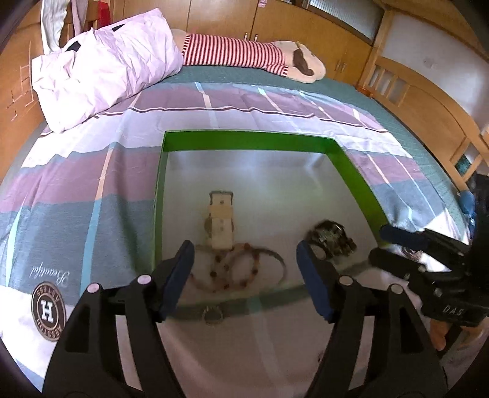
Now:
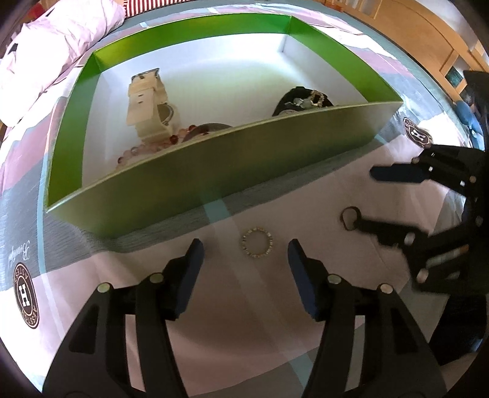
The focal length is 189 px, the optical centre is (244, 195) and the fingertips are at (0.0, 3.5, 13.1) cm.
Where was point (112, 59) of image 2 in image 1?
[182, 144]
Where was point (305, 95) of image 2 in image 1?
[328, 226]
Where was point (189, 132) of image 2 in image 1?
[246, 248]
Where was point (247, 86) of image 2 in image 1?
[287, 207]
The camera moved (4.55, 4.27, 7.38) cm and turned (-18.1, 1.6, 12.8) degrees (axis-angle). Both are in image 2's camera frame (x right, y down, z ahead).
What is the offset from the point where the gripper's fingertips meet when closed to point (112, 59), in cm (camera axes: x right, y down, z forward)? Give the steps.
Same point in image 1: (182, 144)
Lens distortion: too large to triangulate
Depth ≈ 13.7 cm
Right of the camera ≈ -15.7 cm
Down from the camera ≈ -16.2 cm
Offset = (right, down, depth) - fingertips = (-15.7, -16.2, 13.7) - (0.0, 3.5, 13.1) = (-15.7, -19.7, 0.6) cm
If I closed now, would that point be between the fingertips? no
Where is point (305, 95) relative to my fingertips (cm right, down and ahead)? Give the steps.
Same point in image 1: (328, 226)
Lens distortion: too large to triangulate
Depth ≈ 16.0 cm
Right of the camera ≈ 6.0 cm
Down from the camera ≈ -9.8 cm
Offset = (right, down, depth) - fingertips = (6.0, -9.8, 16.0) - (0.0, 3.5, 13.1) = (6.0, -13.3, 2.9) cm
If I closed now, would that point be between the fingertips? no
